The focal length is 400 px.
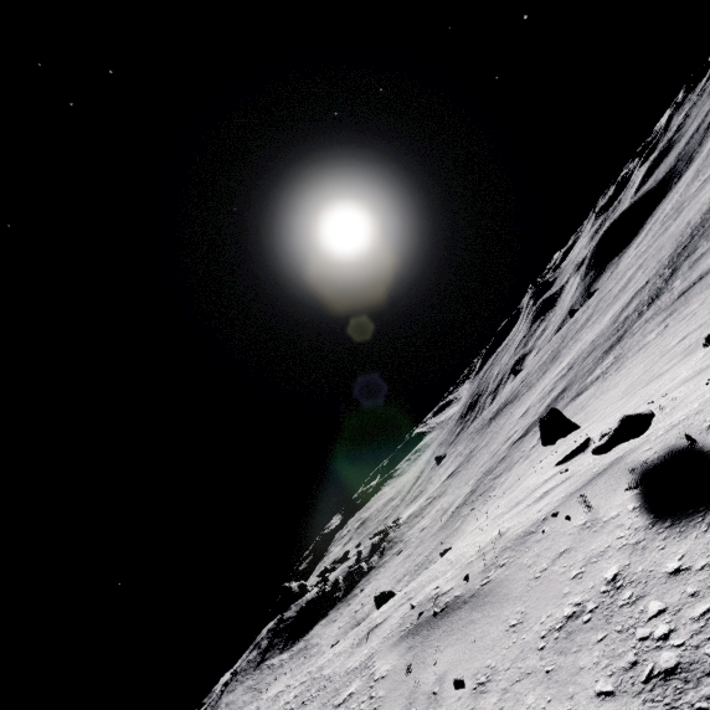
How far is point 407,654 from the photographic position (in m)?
2.97

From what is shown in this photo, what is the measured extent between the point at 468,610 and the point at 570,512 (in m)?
1.06

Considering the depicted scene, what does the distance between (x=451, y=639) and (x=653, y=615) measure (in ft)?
4.96

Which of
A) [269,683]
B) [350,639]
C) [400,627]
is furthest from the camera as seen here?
[269,683]

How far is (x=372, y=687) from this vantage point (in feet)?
9.64

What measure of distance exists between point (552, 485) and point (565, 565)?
7.74 feet

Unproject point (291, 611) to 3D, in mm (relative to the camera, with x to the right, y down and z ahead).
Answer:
(-6234, 25565, 39687)

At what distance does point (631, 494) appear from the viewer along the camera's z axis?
253 centimetres

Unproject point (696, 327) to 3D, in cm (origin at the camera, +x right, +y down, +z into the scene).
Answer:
(922, -74, 1042)

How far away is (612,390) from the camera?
42.1ft

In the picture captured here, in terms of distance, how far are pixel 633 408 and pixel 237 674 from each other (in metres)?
42.8

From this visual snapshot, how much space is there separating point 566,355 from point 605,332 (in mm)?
7330

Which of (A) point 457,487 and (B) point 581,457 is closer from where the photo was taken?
(B) point 581,457

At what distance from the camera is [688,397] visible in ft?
12.0

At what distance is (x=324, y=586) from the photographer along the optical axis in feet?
128

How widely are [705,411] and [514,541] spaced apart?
174 centimetres

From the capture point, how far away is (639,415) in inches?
108

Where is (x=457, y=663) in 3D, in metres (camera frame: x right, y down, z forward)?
(0.62, 1.84, 2.34)

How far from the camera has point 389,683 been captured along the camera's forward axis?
110 inches

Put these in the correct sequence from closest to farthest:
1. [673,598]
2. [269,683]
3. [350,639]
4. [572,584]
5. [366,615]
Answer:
1. [673,598]
2. [572,584]
3. [350,639]
4. [366,615]
5. [269,683]

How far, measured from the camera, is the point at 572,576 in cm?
222

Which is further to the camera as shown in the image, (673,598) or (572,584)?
(572,584)

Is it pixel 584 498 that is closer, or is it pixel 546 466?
pixel 584 498
